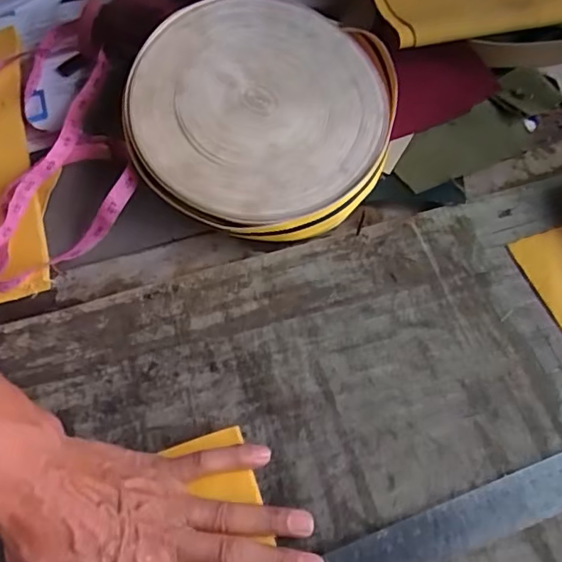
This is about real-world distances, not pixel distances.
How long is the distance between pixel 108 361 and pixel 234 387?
0.093 m

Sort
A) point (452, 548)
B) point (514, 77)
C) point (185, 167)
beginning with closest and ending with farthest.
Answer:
point (452, 548), point (185, 167), point (514, 77)

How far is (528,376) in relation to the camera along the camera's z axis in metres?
0.384

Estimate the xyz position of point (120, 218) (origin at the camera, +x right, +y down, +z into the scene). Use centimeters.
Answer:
(-13.3, -5.2, 45.2)

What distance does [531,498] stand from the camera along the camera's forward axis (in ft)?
1.147

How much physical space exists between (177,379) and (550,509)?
0.247 metres

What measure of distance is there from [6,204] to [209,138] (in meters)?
0.175

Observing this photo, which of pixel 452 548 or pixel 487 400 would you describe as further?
pixel 487 400

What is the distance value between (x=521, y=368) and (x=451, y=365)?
4.6cm

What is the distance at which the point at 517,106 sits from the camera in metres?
0.517

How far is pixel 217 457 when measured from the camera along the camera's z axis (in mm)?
346

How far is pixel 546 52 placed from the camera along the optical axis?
1.735 ft

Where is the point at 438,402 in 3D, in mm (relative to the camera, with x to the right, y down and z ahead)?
(104, 80, 378)

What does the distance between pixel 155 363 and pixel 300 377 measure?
0.103 m

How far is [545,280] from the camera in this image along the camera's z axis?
16.35 inches

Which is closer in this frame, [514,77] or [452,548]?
[452,548]

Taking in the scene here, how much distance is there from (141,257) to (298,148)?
15.6cm

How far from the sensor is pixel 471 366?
0.389 meters

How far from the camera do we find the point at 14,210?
1.447 ft

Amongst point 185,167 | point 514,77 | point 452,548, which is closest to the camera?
point 452,548

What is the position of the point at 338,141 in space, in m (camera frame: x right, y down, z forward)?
(0.046, -0.113, 0.444)

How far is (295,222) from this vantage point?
425 millimetres
